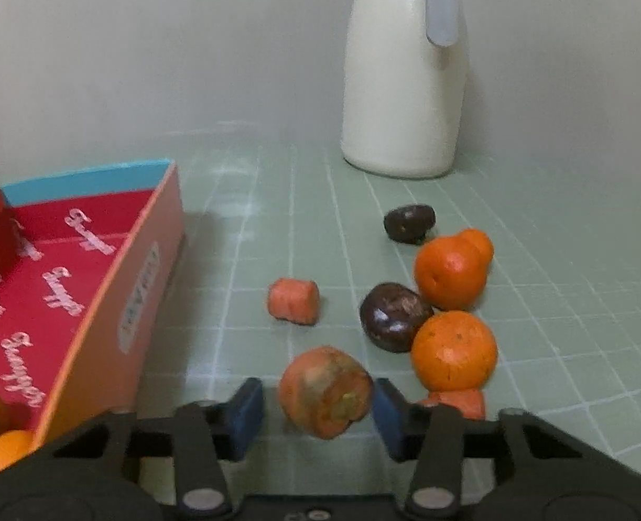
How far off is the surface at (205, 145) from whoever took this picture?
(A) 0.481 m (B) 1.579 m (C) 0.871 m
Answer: A
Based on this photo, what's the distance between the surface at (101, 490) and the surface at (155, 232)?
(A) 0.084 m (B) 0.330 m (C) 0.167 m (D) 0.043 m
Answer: C
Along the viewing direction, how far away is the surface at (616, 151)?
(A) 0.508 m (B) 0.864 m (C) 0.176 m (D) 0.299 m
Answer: A
